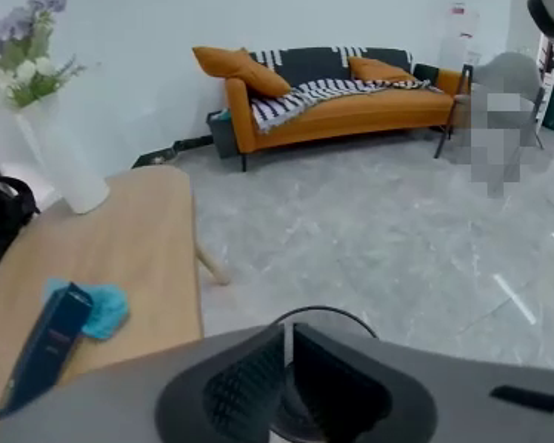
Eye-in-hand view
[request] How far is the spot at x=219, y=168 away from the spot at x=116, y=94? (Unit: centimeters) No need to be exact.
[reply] 95
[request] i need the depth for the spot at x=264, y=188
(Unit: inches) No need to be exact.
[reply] 47
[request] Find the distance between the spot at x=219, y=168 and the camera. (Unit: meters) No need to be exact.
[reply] 1.43
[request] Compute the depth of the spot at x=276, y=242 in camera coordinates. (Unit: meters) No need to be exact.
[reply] 0.89
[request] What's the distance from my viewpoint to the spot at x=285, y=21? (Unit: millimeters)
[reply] 1280
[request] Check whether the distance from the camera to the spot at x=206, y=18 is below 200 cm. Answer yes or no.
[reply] yes
